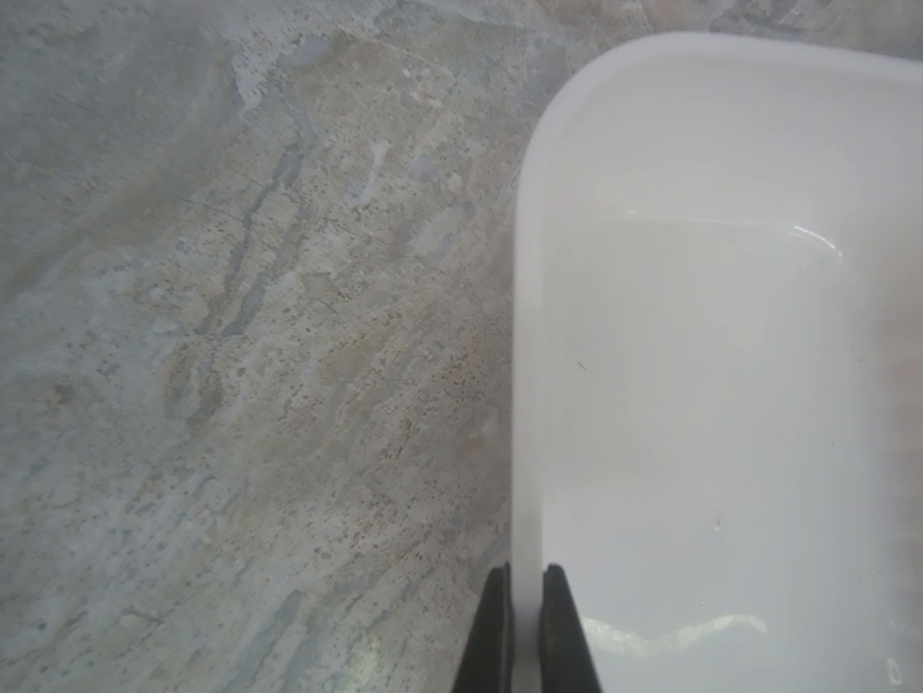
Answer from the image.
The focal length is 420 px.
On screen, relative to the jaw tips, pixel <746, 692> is lower.
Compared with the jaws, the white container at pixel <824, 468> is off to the right.
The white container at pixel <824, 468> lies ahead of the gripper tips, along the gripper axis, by 58 millimeters.
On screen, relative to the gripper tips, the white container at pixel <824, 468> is higher.
